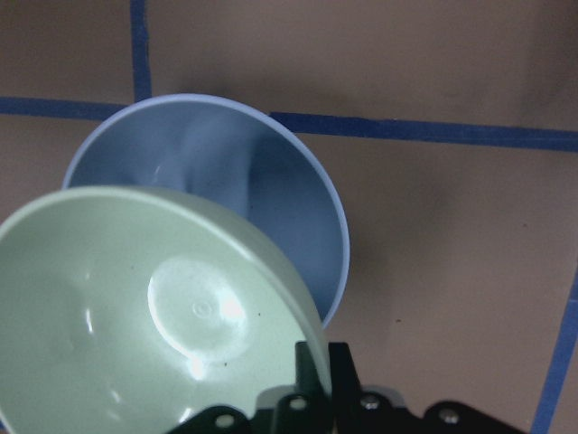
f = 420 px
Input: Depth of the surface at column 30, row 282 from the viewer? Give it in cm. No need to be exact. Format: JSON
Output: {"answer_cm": 16}
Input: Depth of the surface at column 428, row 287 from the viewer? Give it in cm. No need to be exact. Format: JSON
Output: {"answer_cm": 24}
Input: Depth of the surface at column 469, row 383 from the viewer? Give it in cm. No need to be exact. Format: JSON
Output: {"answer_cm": 25}
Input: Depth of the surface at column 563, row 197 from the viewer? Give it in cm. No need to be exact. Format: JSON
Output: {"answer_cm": 21}
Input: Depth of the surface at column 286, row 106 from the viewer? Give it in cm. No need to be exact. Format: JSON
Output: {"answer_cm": 22}
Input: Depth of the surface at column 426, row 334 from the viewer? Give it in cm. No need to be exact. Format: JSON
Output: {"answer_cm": 24}
